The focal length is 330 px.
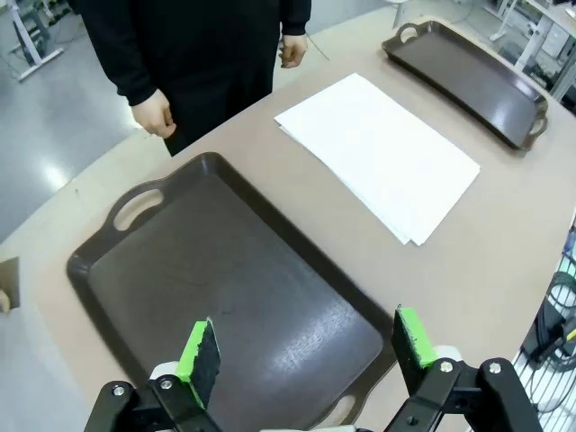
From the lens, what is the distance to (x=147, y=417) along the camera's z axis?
0.278 ft

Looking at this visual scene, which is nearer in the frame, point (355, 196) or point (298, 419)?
point (298, 419)

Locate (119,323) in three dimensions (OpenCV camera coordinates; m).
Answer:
(-0.224, 0.138, 0.378)

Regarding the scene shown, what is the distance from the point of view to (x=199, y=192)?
0.465m

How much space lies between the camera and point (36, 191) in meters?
1.519

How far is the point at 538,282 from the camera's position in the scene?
16.33 inches

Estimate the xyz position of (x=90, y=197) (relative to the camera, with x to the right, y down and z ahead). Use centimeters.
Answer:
(-104.1, -12.0, 149.8)

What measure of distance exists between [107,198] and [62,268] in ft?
4.087

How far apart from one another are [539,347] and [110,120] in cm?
223.9

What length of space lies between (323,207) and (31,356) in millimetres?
1590

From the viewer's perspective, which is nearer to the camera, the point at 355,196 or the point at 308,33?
the point at 355,196

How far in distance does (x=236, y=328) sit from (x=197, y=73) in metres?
0.546

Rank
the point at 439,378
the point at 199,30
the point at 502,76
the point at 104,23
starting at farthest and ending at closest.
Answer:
the point at 502,76 → the point at 199,30 → the point at 104,23 → the point at 439,378

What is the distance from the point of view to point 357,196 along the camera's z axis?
0.475 m

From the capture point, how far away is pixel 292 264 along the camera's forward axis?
41.9 cm

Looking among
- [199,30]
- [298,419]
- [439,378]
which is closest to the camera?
[439,378]

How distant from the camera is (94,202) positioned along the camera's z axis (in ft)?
4.872

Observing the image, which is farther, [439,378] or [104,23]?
[104,23]

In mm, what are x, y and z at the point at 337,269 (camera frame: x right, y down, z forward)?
(63, 61, 396)

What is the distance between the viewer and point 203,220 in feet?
1.464

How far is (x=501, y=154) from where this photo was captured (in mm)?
530

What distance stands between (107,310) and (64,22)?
384.2 centimetres

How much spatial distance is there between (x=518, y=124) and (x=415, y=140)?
0.977ft
